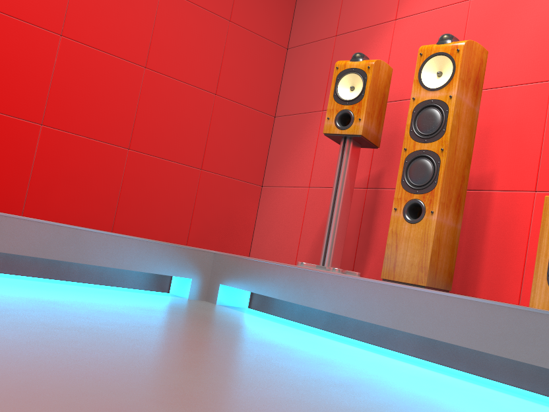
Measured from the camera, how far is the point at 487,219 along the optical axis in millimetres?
2663

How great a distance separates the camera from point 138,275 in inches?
114

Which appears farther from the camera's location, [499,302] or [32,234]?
[32,234]

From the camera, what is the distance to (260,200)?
4069mm

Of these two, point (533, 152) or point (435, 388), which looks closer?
point (435, 388)

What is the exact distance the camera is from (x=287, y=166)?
3.91 m

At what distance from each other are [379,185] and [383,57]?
2.52ft

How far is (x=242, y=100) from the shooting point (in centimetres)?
396

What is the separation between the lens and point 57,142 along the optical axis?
10.6 feet

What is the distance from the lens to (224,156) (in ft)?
12.8

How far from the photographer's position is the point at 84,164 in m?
3.33

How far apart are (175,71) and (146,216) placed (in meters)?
0.91

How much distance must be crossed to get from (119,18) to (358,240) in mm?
1870

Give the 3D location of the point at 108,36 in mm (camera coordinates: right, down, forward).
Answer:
(-944, -964, 3389)

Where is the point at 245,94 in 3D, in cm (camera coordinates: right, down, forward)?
(-20, -75, 398)

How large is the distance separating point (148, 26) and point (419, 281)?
229 cm

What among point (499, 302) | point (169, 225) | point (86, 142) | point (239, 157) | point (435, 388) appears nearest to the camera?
point (435, 388)

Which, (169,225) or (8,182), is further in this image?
(169,225)

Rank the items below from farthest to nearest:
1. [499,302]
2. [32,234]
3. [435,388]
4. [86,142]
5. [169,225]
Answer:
[169,225], [86,142], [32,234], [499,302], [435,388]

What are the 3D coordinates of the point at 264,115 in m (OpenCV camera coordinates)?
(-0.07, -0.62, 4.08)

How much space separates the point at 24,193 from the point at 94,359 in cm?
223

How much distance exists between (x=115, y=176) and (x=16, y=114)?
616mm

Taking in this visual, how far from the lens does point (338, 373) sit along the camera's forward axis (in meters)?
1.49
